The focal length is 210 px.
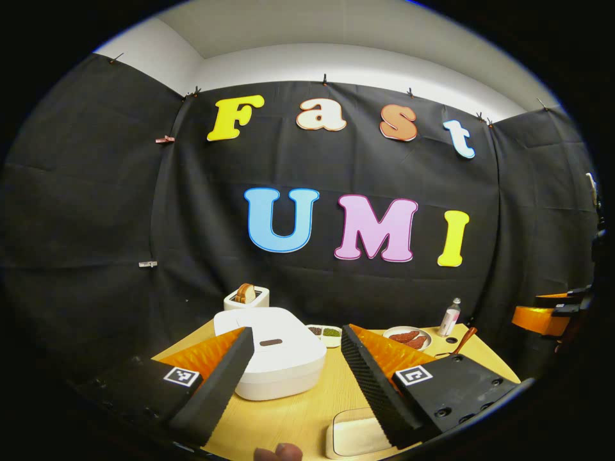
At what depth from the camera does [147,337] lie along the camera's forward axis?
2.206 feet

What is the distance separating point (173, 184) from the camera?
0.861 meters

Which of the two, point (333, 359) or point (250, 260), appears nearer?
point (333, 359)

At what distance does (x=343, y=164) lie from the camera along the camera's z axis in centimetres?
86.5

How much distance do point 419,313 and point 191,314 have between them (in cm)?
111.3

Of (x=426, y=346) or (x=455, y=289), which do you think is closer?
(x=426, y=346)

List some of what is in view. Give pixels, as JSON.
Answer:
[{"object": "small dark button", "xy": [270, 342]}]

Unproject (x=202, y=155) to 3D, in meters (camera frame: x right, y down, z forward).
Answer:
(-0.526, -0.439, 0.875)

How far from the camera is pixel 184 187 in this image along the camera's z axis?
2.839 ft

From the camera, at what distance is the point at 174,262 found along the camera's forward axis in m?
0.850

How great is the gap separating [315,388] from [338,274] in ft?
1.765

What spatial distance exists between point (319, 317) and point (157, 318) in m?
0.861

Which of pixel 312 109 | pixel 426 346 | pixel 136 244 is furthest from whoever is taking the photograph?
pixel 312 109

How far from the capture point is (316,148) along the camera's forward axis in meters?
0.872

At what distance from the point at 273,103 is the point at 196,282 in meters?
1.119

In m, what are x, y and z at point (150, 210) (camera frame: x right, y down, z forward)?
(-0.786, -0.118, 0.805)

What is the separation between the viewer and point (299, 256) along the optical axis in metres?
0.861

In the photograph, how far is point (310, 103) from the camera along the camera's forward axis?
0.874 metres
